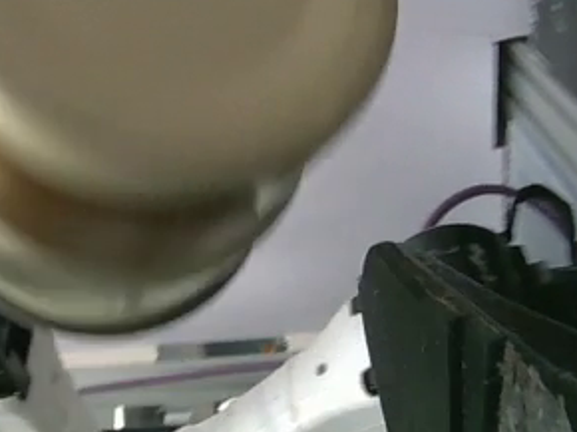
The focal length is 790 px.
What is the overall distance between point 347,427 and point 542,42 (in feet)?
1.047

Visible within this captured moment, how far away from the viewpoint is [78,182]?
3.61 inches

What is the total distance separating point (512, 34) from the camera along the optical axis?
2.108ft

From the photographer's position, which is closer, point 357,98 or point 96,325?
point 357,98

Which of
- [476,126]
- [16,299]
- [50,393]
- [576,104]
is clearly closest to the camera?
[16,299]

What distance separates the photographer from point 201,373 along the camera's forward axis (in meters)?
0.740

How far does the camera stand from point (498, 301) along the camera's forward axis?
0.116 m

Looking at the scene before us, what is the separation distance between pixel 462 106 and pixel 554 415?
0.613m

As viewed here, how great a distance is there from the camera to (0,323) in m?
0.335

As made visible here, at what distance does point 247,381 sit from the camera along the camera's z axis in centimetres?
74.8

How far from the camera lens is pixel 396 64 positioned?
2.147 feet

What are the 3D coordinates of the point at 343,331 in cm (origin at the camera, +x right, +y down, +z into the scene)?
(2.7, 5.8, 41.1)

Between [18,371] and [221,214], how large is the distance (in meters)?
0.282

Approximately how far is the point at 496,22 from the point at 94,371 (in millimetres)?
478

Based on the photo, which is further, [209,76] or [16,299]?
[16,299]

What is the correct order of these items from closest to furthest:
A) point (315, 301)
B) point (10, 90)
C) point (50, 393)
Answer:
point (10, 90) → point (50, 393) → point (315, 301)

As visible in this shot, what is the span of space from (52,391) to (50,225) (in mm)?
322

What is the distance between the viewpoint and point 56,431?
0.411 metres

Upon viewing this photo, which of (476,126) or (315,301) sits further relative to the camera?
(315,301)

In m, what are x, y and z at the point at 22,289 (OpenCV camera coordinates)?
(-0.050, 0.014, 0.144)

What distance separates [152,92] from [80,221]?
2.2cm

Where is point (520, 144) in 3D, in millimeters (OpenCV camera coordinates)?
(184, -58, 656)

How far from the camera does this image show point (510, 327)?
10.3 cm
